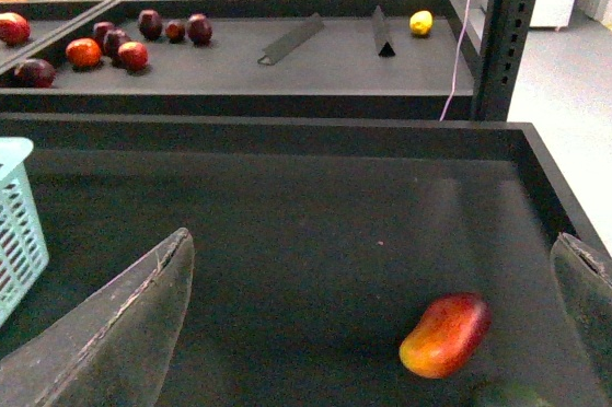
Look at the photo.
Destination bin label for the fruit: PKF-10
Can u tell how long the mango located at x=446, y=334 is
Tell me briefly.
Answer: Best guess, 11.4 cm.
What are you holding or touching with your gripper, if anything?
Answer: Nothing at all
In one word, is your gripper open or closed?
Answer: Open
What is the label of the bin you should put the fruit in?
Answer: The fruit should go in the bin labelled PKF-10.
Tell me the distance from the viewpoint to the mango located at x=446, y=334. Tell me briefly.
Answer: About 46.0 cm from the camera.
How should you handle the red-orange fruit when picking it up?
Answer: Grip it gently around its middle so you don't bruise it.
